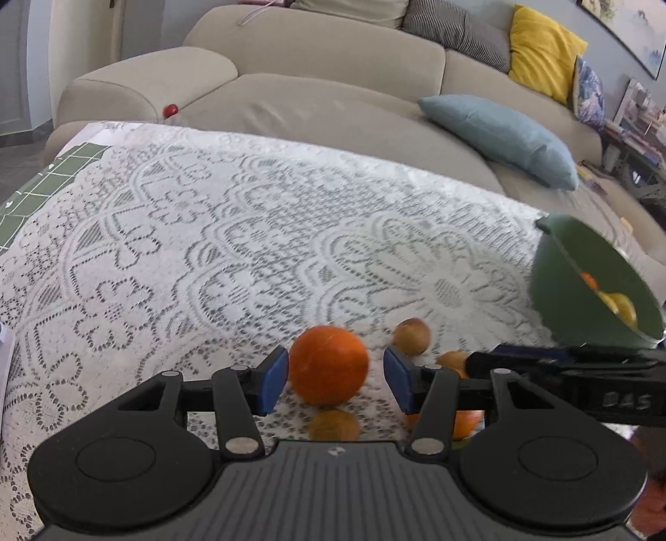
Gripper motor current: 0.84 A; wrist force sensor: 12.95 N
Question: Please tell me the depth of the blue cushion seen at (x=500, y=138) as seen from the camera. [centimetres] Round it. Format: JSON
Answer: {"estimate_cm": 63}

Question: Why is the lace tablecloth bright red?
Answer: The lace tablecloth is actually white, not red.

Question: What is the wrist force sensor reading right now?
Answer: The wrist force sensor reads 12.95 N.

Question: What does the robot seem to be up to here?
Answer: It seems to be picking up fruit from the table, probably to put it in the bowl.

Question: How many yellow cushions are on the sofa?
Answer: Just one.

